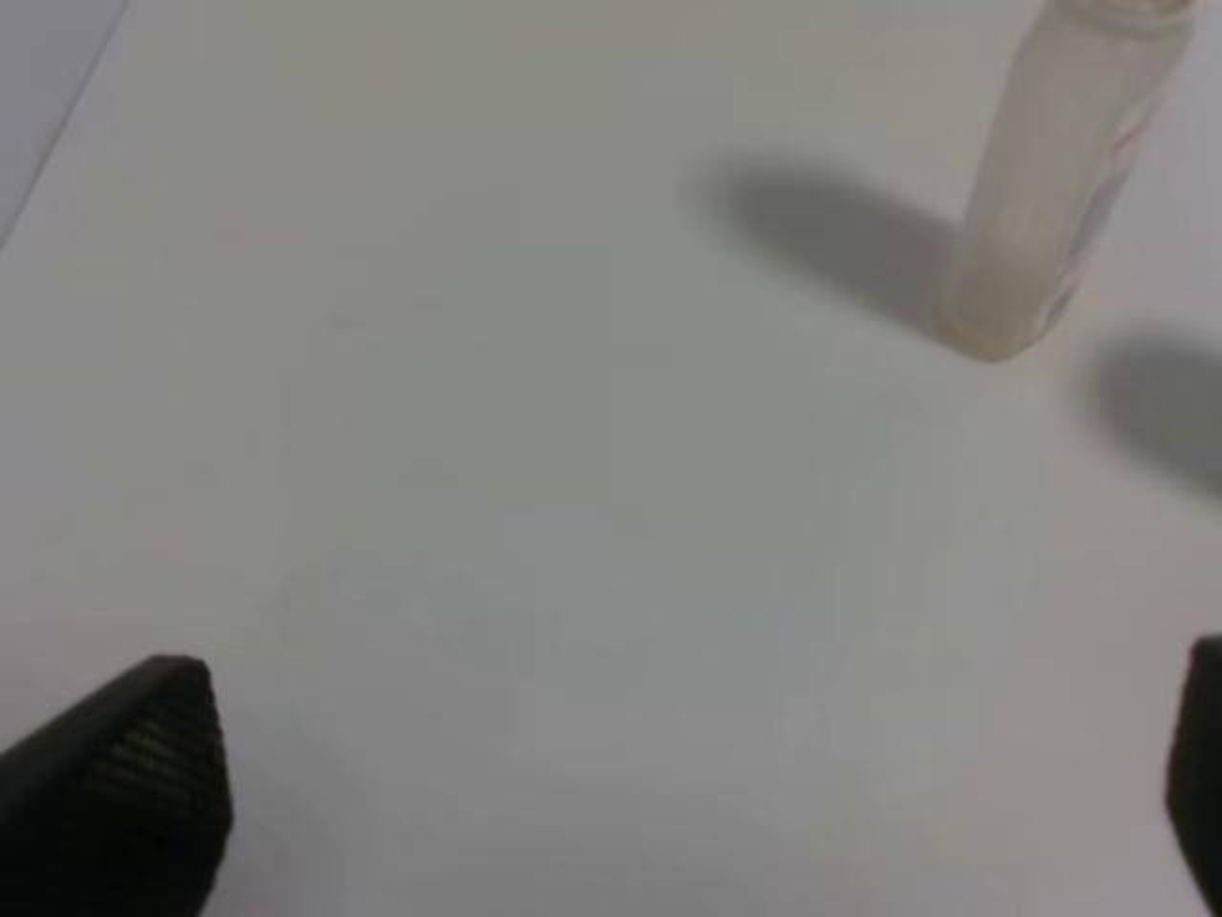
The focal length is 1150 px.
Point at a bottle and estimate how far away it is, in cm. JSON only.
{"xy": [1096, 62], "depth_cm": 35.9}
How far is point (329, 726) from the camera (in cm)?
36.9
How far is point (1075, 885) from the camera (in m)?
0.35
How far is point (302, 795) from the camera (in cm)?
35.6
